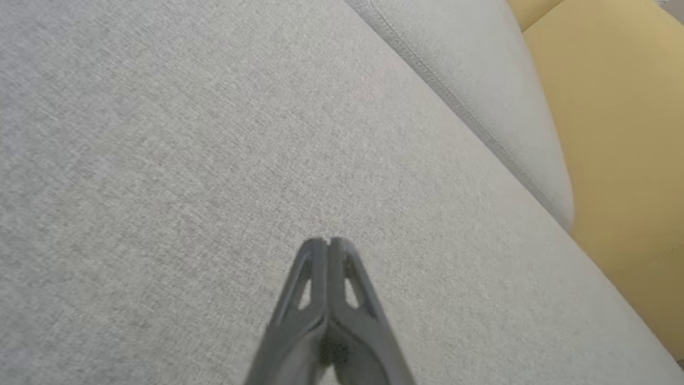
**Question:** I need to know if the spot at pixel (211, 24) is closer than 40 centimeters to the camera.
[A] No [B] Yes
**Answer:** [B] Yes

**Question:** I need to know if the spot at pixel (318, 296) is closer than 5 centimeters to the camera.
[A] No [B] Yes
**Answer:** [A] No

**Question:** I need to know if the spot at pixel (438, 383) is closer than 50 centimeters to the camera.
[A] No [B] Yes
**Answer:** [B] Yes

**Question:** I need to know if the spot at pixel (433, 149) is closer than 49 centimeters to the camera.
[A] Yes [B] No
**Answer:** [A] Yes

**Question:** I need to know if the spot at pixel (171, 271) is closer than 6.9 centimeters to the camera.
[A] Yes [B] No
**Answer:** [B] No

**Question:** I need to know if the spot at pixel (54, 320) is closer than 19 centimeters to the camera.
[A] Yes [B] No
**Answer:** [A] Yes

